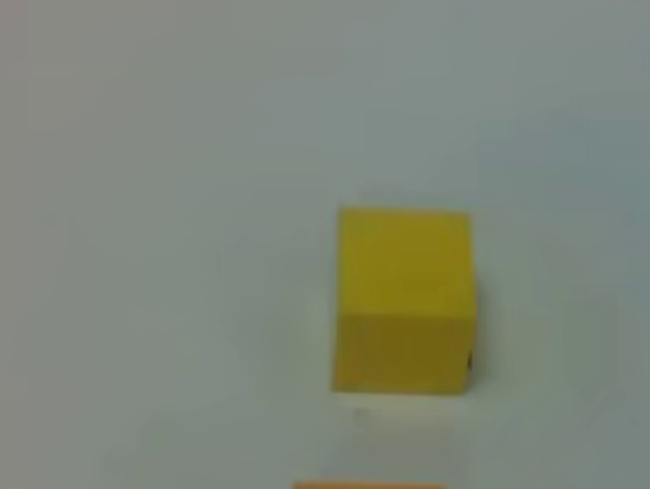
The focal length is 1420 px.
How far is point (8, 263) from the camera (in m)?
0.44
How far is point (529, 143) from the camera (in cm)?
50.9
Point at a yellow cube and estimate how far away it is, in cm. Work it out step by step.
Location: (408, 281)
Opposite edges: (402, 391), (410, 211)
Size in the image = sqrt((410 - 402)**2 + (391 - 211)**2) = 180 px
Actual size ~ 5.4 cm
Depth = focal length * actual size / size in the image = 1420 * 5.4 / 180 = 42.6 cm
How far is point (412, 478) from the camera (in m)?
0.41
